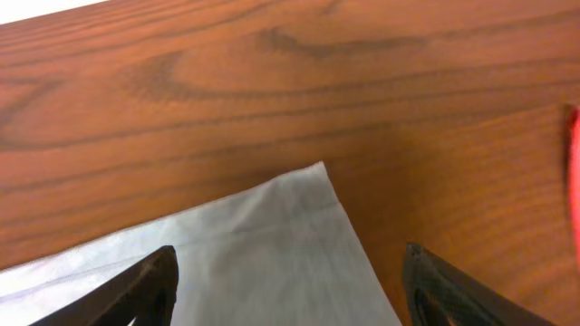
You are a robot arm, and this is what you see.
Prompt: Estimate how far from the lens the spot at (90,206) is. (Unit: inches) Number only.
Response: 5.6

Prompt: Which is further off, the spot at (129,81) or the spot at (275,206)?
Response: spot at (129,81)

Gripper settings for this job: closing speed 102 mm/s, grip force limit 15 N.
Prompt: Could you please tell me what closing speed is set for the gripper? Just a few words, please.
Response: 102 mm/s

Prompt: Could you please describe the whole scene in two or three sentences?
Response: A pale grey item with a smooth, soft-looking surface and a pointed corner lies on a brown surface with visible wood grain. Two dark gripper tips show at the bottom edge, and part of something red is visible at the right edge. The image is rather blurry.

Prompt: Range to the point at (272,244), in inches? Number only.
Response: 5.0

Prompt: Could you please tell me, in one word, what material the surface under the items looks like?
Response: Wood

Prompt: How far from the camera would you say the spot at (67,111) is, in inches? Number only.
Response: 6.5

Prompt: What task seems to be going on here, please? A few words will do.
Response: Possibly handling a pale grey item

